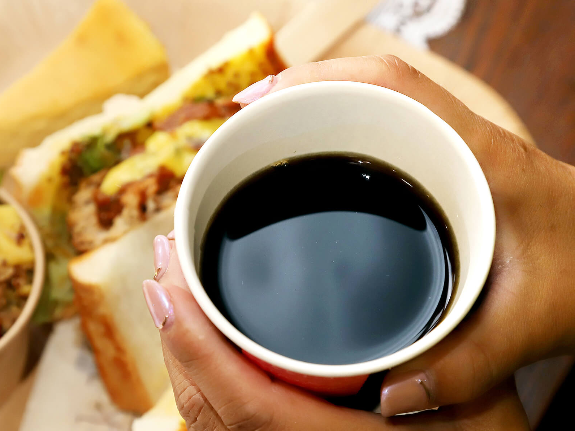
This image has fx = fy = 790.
### How wide does the white paper cup near <352, 134> measure in cm?
7.0 cm

### Please tell me the depth of the white paper cup near <352, 134> as seen from the camera. Give it in cm.
18.6 cm

